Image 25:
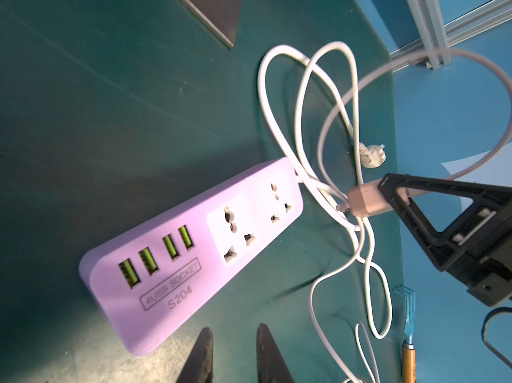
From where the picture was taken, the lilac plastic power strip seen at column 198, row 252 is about 11.2 centimetres away.
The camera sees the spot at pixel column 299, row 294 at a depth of 22.8 centimetres.
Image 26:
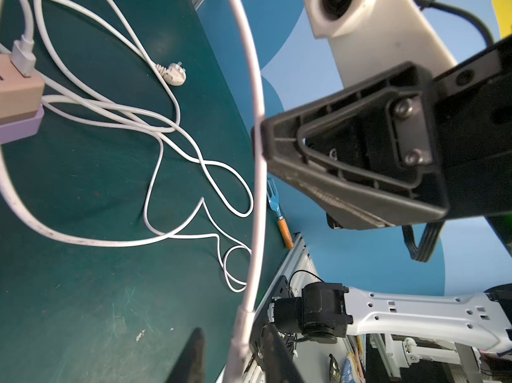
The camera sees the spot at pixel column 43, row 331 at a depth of 15.8 centimetres.
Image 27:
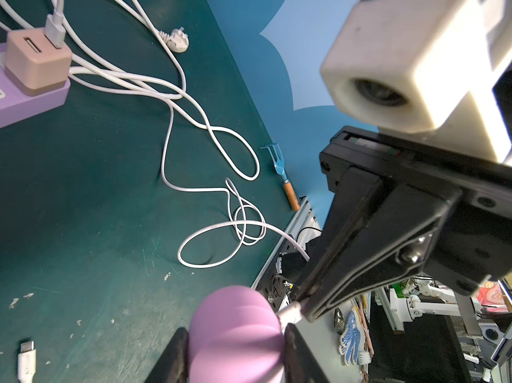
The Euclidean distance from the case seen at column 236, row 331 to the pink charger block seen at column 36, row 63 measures 25.0 centimetres.
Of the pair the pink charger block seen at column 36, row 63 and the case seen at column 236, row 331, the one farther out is the pink charger block.
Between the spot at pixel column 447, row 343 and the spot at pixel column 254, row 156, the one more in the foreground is the spot at pixel column 254, row 156.
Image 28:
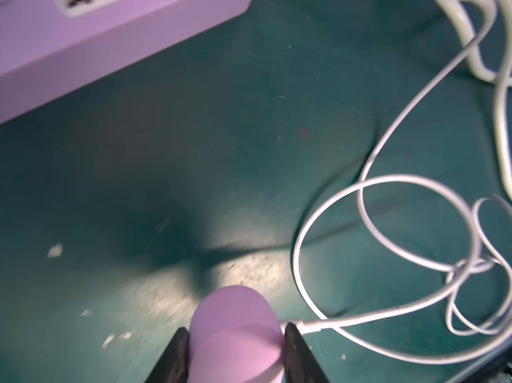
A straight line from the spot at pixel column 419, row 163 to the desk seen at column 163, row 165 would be 20.9 centimetres long.
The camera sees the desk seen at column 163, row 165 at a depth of 12.4 centimetres.
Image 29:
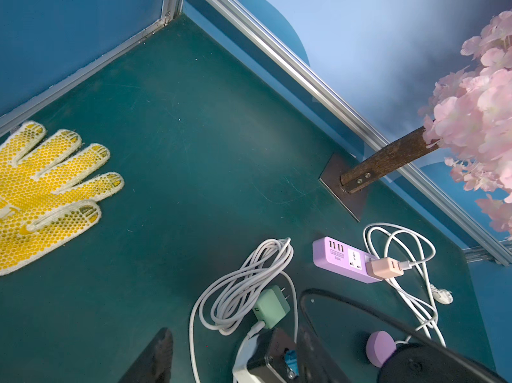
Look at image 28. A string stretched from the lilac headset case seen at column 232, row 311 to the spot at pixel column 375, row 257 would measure 15.8 centimetres.
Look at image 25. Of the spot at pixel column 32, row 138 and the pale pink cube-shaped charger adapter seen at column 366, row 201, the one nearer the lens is the spot at pixel column 32, row 138.
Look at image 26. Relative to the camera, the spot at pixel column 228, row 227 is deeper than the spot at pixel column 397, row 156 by 31.1 centimetres.
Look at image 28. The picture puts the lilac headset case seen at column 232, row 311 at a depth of 8.0 centimetres.
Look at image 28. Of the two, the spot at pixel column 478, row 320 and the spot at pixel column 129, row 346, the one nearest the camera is the spot at pixel column 129, row 346.
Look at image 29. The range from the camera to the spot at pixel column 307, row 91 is 56.6 centimetres.
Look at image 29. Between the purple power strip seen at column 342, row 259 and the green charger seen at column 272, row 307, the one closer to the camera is the green charger.
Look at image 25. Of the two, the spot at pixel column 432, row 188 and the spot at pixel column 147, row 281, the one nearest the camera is the spot at pixel column 147, row 281.
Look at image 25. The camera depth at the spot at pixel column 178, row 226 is 10.6 centimetres.
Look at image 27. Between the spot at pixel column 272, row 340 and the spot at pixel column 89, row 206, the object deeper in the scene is the spot at pixel column 89, row 206.
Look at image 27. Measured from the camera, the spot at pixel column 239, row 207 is 43.0 centimetres away.
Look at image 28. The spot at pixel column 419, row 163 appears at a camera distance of 20.2 centimetres.
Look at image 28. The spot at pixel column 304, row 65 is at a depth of 15.4 centimetres.
